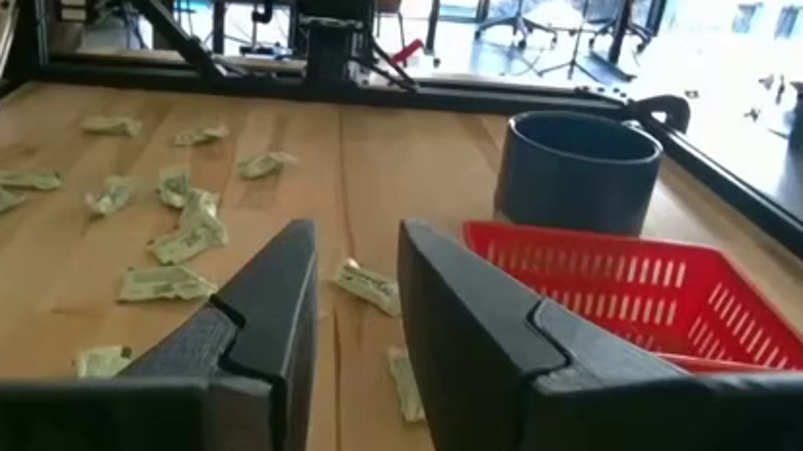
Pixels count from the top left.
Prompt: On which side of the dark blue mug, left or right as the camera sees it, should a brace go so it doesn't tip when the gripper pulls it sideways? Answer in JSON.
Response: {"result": "left"}

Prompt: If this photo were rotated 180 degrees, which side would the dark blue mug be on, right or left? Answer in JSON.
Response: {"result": "left"}

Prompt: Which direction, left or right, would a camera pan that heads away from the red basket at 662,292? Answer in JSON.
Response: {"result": "left"}

